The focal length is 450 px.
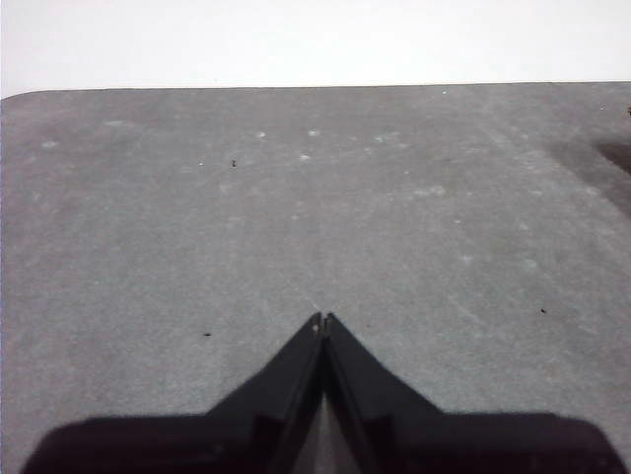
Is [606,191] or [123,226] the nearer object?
[123,226]

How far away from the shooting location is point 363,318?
28.7cm

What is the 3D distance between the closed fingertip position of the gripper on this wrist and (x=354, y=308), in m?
0.165

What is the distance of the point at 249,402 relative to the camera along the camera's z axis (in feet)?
0.269

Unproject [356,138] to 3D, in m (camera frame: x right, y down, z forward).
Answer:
(0.040, -0.118, 0.536)

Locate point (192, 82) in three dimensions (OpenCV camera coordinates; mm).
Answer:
(-198, -236, 684)

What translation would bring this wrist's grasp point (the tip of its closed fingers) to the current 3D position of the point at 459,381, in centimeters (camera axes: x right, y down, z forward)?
(7.6, 5.3, 11.6)

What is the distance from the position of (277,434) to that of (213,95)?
2.155ft

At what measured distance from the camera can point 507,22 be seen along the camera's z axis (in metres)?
0.677

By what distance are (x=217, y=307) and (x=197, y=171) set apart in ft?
0.680

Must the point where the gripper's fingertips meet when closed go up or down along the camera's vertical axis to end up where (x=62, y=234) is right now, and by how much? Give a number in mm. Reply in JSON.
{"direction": "up", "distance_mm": 29}

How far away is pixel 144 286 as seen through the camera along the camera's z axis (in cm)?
31.0

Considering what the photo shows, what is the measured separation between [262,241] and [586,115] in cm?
50.6

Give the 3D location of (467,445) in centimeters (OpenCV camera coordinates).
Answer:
(1.7, 2.4, 5.3)

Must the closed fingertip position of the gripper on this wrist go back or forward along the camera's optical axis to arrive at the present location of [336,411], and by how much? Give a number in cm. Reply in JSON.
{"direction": "back", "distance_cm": 3.1}

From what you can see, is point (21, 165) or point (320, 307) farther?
point (21, 165)

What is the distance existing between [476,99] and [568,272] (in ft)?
1.329

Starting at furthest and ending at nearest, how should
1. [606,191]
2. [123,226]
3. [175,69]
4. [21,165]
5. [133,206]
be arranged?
1. [175,69]
2. [21,165]
3. [606,191]
4. [133,206]
5. [123,226]

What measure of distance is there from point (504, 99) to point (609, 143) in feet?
0.569

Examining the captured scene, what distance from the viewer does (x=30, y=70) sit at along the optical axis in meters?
0.652

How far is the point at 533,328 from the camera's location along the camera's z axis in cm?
28.2

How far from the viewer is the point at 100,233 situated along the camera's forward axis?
1.188 feet

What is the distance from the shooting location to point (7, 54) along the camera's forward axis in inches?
25.07

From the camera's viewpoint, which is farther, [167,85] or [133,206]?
[167,85]

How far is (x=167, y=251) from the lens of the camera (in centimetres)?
34.4

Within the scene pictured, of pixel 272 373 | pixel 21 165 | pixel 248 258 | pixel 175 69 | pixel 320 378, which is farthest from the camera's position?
pixel 175 69

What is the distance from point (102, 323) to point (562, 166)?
456mm
